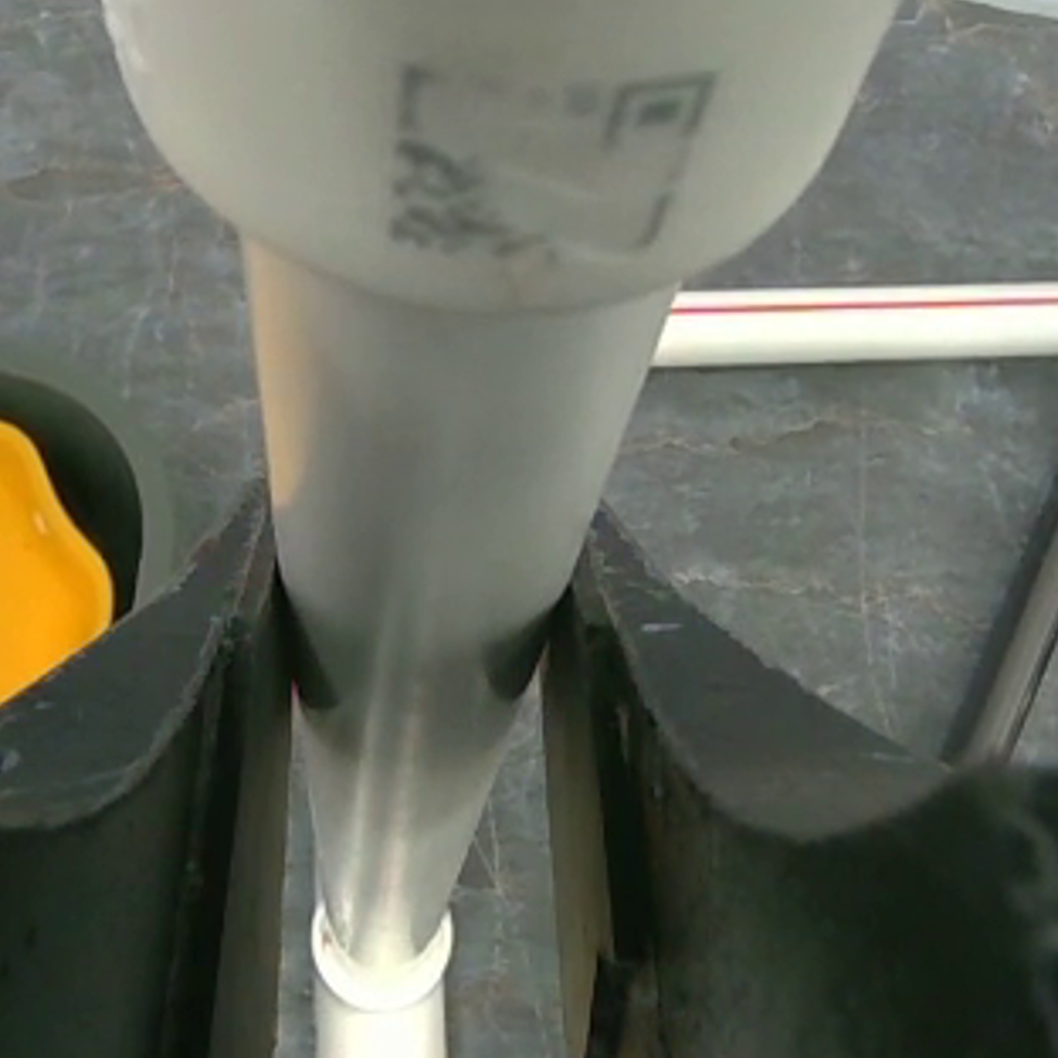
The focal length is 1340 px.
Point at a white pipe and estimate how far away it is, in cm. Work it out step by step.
Location: (378, 1012)
Opposite edges: (317, 1030), (442, 1030)
Size in the image = 442 - 317 = 125 px
Actual size ≈ 3.1 cm
Distance = focal length × actual size / size in the image = 1340 × 3.1 / 125 = 33.2 cm
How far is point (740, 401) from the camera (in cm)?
44.9
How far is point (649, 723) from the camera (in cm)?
8.5
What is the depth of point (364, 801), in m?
0.16
